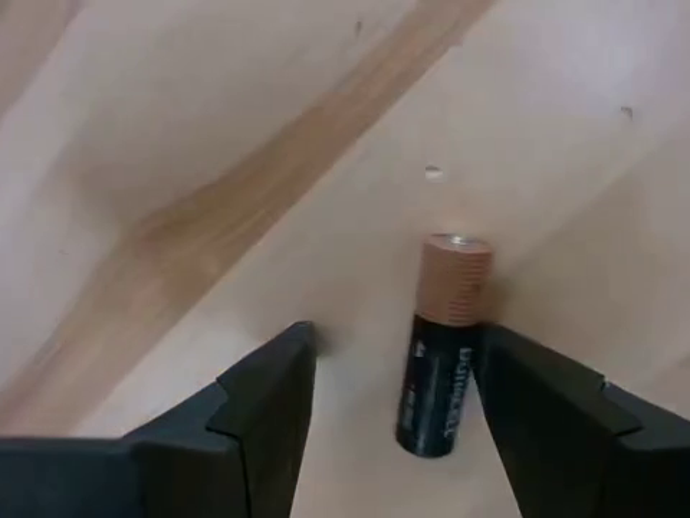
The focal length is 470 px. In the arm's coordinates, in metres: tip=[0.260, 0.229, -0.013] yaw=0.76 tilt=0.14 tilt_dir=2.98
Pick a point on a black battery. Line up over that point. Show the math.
Black battery: at (442, 353)
Where the gripper would land: (402, 344)
Gap right in the image ≈ 0.008 m
Gap up in the image ≈ 0.004 m
Image right, in the arm's axes = (cos(yaw), sin(yaw)) = (cos(0.76), sin(0.76)) = (0.725, 0.689)
Image up, in the arm's axes = (-sin(yaw), cos(yaw)) = (-0.689, 0.725)
Move = gap right × image right + gap up × image up = 0.008 × (0.725, 0.689) + 0.004 × (-0.689, 0.725) = (0.003, 0.008) m
Goal = tip + move = (0.260, 0.229) + (0.003, 0.008) = (0.263, 0.237) m
Distance to move = √(0.003² + 0.008²) = 0.009 m
Lined up to begin with (within 0.02 m)? 0.009 < 0.02, so yes
